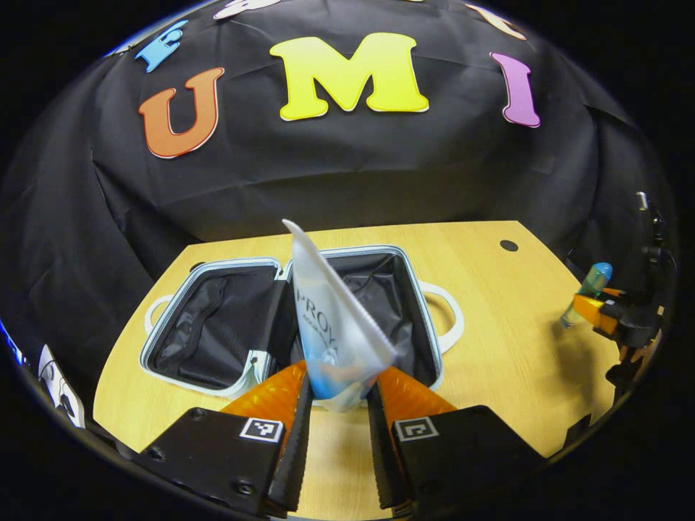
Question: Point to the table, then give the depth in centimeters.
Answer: (519,347), 28.4 cm

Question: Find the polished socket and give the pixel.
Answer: No polished socket in view, so I can't say.

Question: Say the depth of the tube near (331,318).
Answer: 8.5 cm

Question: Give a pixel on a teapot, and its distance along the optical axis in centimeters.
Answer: I'd need a view that shows the teapot, and this one doesn't.

